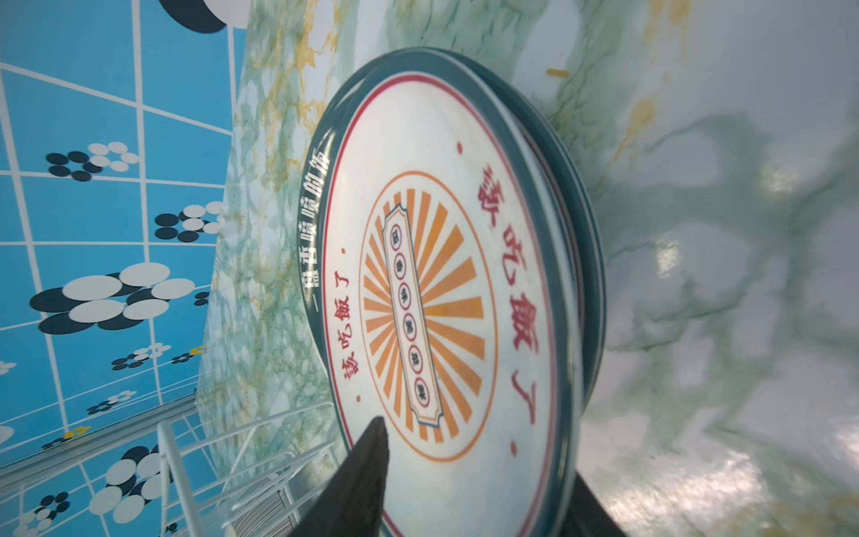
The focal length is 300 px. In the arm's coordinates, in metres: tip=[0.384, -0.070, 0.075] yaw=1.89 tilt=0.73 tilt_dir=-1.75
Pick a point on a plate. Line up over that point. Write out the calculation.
Plate: at (436, 260)
Going straight down, the gripper lands at: (450, 431)
Gap right in the image ~ -0.026 m
Gap up in the image ~ 0.046 m
Image right, in the arm's axes = (cos(yaw), sin(yaw)) = (cos(1.89), sin(1.89)) = (-0.314, 0.949)
Image up, in the arm's axes = (-sin(yaw), cos(yaw)) = (-0.949, -0.314)
Move = gap right * image right + gap up * image up = -0.026 * (-0.314, 0.949) + 0.046 * (-0.949, -0.314) = (-0.035, -0.039) m
New position = tip + move = (0.384, -0.070) + (-0.035, -0.039) = (0.349, -0.109) m
Distance to move = sqrt((-0.035)**2 + (-0.039)**2) = 0.052 m
Lined up before the move (within 0.02 m)? 0.052 >= 0.02, so no
